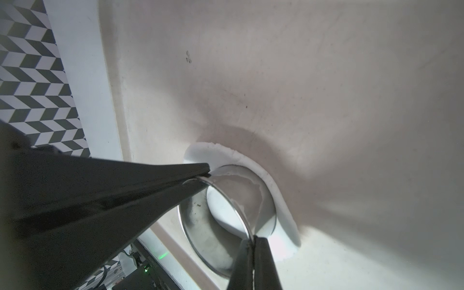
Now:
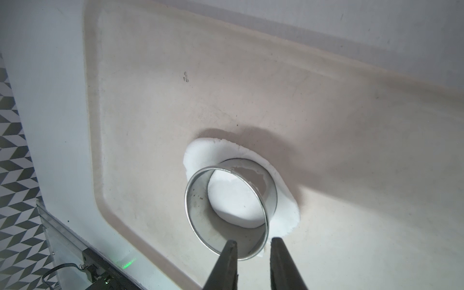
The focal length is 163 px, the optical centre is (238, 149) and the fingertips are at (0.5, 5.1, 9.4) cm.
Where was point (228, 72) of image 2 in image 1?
[231, 39]
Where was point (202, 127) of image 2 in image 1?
[209, 114]
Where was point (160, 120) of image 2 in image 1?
[170, 111]
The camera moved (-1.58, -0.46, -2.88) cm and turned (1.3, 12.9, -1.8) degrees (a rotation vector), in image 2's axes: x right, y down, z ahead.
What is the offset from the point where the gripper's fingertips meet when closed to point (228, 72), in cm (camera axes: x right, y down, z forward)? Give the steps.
Same point in image 1: (231, 39)
Lens distortion: small
With the camera's turn undone = (231, 39) rotated by (-1.3, -12.9, 1.8) degrees = (197, 40)
Shift in y = 40 − 72 = -32 px
Pixels from centre = 40 − 149 = -109 px
Depth = (focal length × move down − pixels from centre × move ahead) ÷ shift = (163 × (-0.46) − (-109) × (-2.88)) ÷ (-32) = (-74.98 − 313.92) ÷ (-32) = -388.9 ÷ (-32) = 12.2 cm
Right of the camera ≈ -0.7 cm
Down from the camera ≈ -5.4 cm
From the fingertips = (right, down, depth) − fingertips = (-0.7, -5.4, 12.2) − (0.5, 5.1, 9.4) = (-1.2, -10.5, 2.8) cm
Is that point where the fingertips would close? no
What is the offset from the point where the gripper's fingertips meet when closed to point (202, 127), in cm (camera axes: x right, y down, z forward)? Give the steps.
Same point in image 1: (209, 114)
Lens distortion: small
With the camera's turn undone = (209, 114) rotated by (-1.3, -12.9, 1.8) degrees = (170, 114)
Shift in x = 170 − 202 = -32 px
Pixels from centre = 170 − 238 = -68 px
Depth = (focal length × move right − pixels from centre × move ahead) ÷ shift = (163 × (-1.58) − (-68) × (-2.88)) ÷ (-32) = (-257.54 − 195.84) ÷ (-32) = -453.38 ÷ (-32) = 14.2 cm
Right of the camera = (x − centre x) × depth ÷ focal length = (202 − 238) × 14.2 ÷ 163 = -3.1 cm
Down from the camera = (y − centre y) × depth ÷ focal length = (127 − 149) × 14.2 ÷ 163 = -1.9 cm
From the fingertips = (right, down, depth) − fingertips = (-3.1, -1.9, 14.2) − (0.5, 5.1, 9.4) = (-3.6, -7.0, 4.8) cm
Is that point where the fingertips would close? no
